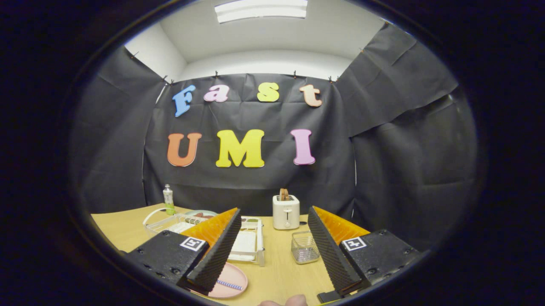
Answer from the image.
What's the camera-distance offset of the spot at pixel column 341, row 83 beyond the spot at pixel column 191, row 148?
=> by 5.3 inches
depth from camera for the spot at pixel column 376, row 205
=> The camera is 26.3 inches from the spot at pixel column 376, row 205.
Give the depth of the spot at pixel column 202, row 106 relative to the camera.
=> Looks like 37.2 inches.
